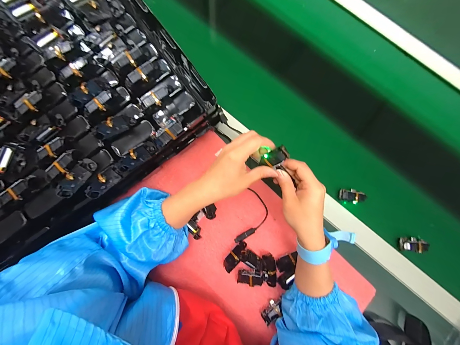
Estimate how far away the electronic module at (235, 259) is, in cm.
34.8
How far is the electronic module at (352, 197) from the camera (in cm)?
39.1
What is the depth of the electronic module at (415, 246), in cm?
38.7
